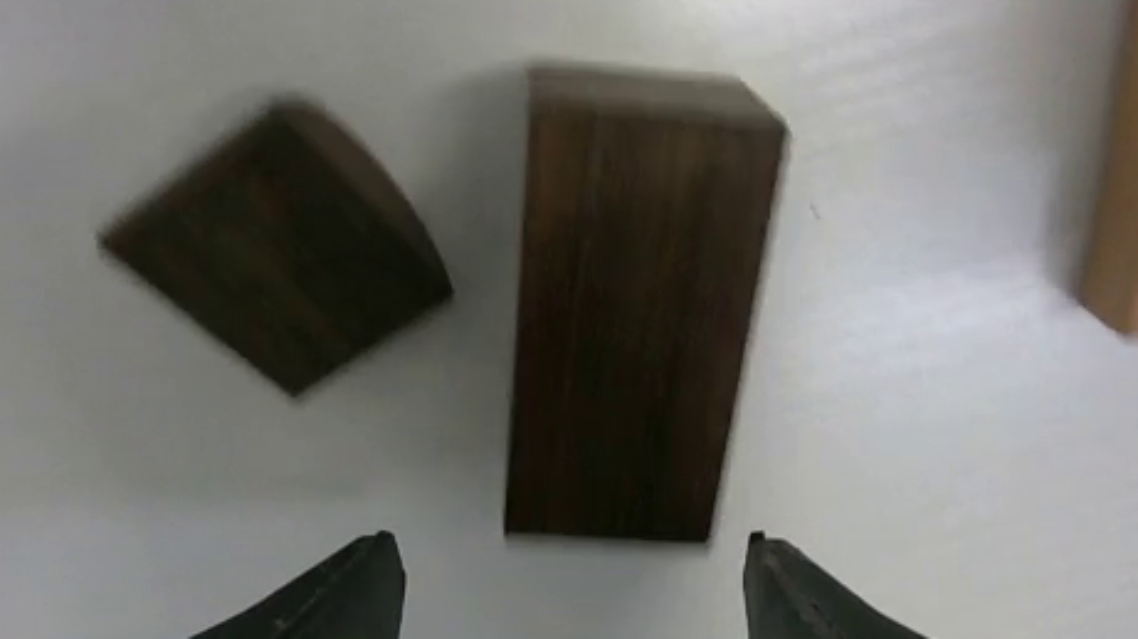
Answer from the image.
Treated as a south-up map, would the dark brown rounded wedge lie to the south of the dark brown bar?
yes
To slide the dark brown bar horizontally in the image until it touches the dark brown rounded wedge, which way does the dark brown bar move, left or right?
left
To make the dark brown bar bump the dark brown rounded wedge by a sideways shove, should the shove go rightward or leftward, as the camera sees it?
leftward
